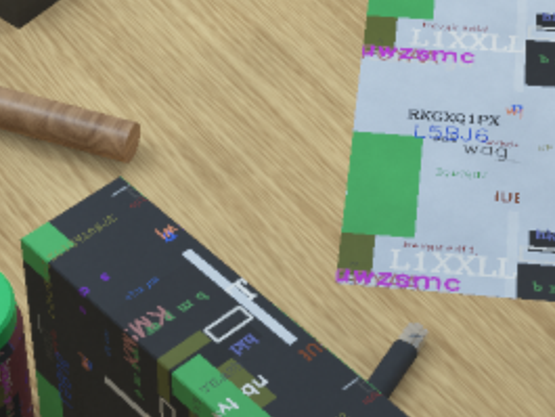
point (461, 130) → the plug at (398, 359) length ... 0.6 feet
camera-to-plug at (398, 359) distance ... 3.9 feet
point (17, 225) camera distance ... 4.2 feet
less depth (point (84, 288) vs point (461, 130)) ... Point (84, 288)
